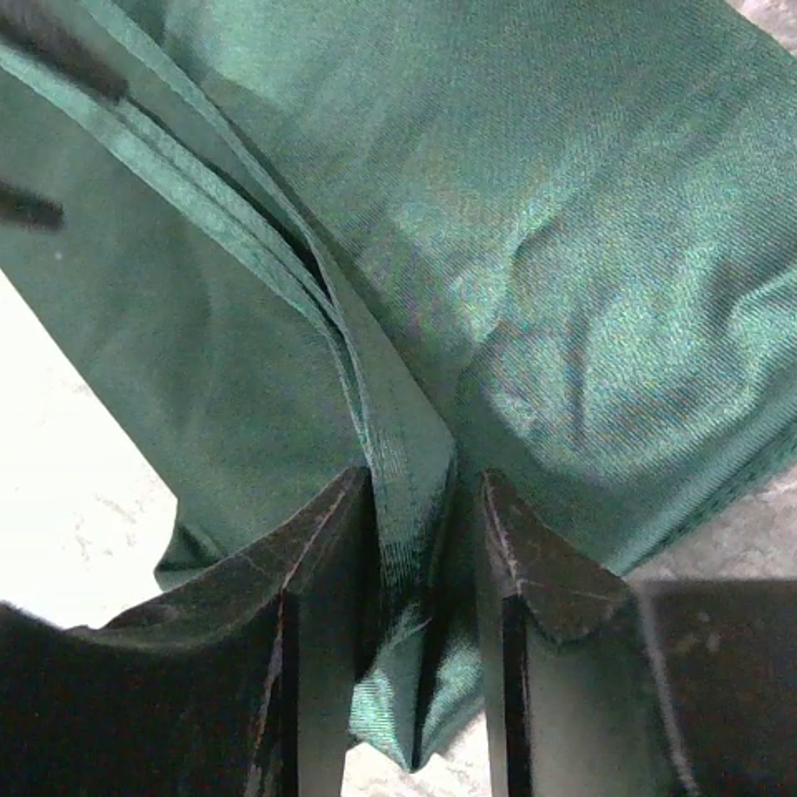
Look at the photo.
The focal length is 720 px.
Are you pointing at the dark green napkin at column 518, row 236 closely enough that the miss is under 20 millimetres? Format: JSON
Answer: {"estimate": false}
How far ahead, along the approach direction, is the dark green napkin from the gripper fingers? In mm, please. Format: JSON
Answer: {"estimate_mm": 40}
